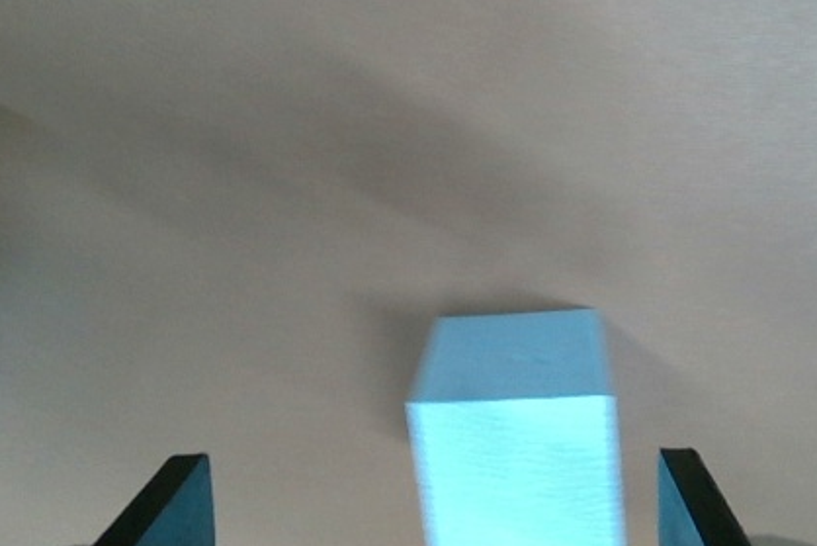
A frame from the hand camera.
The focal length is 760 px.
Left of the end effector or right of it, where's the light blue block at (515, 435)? right
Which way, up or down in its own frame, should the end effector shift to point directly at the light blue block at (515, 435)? down
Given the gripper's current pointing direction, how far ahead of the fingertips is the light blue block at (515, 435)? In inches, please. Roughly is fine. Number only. 3
